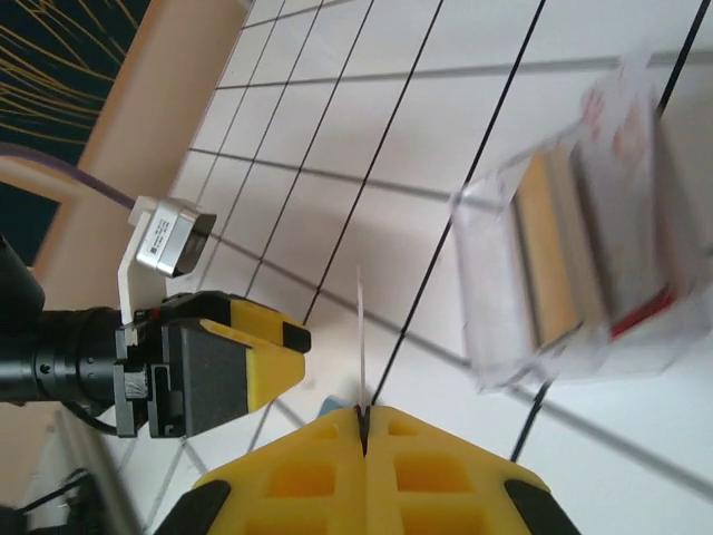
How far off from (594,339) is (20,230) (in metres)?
0.738

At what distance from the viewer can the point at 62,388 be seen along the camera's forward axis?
0.253 meters

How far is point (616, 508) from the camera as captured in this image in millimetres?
197

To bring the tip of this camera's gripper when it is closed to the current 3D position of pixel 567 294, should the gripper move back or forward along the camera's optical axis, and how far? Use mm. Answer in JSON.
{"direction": "forward", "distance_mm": 83}

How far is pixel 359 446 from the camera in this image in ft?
0.239

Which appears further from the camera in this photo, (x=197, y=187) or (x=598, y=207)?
(x=197, y=187)

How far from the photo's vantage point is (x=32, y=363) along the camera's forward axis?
0.249 metres

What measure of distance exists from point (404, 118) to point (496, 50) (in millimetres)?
84

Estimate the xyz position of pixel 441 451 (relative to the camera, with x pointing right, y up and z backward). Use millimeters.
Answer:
(14, -29, -70)

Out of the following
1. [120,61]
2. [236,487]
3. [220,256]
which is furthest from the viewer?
[120,61]

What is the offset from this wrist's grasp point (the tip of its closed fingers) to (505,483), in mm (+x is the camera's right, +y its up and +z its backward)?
(19, 5, 32)

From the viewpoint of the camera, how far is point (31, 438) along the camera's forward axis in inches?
27.82

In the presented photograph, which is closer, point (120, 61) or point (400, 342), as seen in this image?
point (400, 342)

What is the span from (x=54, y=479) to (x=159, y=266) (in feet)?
1.978

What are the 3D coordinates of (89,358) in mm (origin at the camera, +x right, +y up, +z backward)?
(-153, -49, -250)

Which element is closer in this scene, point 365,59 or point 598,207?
point 598,207

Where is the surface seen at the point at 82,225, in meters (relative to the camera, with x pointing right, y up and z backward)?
(-0.420, 0.071, -0.671)

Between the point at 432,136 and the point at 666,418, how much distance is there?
0.236 m

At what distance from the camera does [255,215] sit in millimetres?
479

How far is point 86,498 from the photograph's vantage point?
0.524 metres

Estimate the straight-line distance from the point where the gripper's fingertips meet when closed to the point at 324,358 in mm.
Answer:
257

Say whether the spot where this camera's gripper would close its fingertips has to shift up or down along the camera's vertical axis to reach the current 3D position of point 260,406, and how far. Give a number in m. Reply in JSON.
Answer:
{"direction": "down", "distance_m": 0.037}

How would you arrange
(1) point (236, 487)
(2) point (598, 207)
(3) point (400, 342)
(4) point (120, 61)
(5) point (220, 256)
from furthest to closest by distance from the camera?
(4) point (120, 61) > (5) point (220, 256) > (3) point (400, 342) > (2) point (598, 207) > (1) point (236, 487)

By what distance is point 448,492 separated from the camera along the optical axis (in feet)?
0.234

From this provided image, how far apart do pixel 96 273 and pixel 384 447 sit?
29.68 inches

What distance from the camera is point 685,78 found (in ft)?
0.751

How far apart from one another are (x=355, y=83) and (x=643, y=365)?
1.132ft
